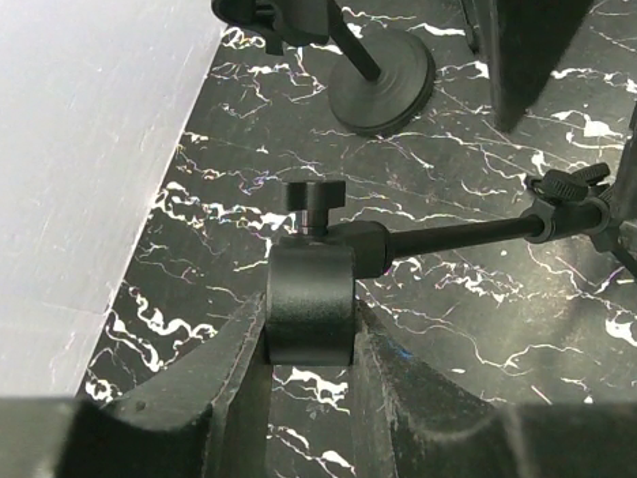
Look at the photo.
distance from camera to the spot at <12, 121> = 505 millimeters
dist the spot at <267, 17> to the spot at <464, 63> = 224 millimeters
the spot at <193, 179> observed depth = 630 millimeters
sensor-to-spot at <338, 414> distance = 470 millimeters
depth at the spot at <598, 112> = 427 millimeters
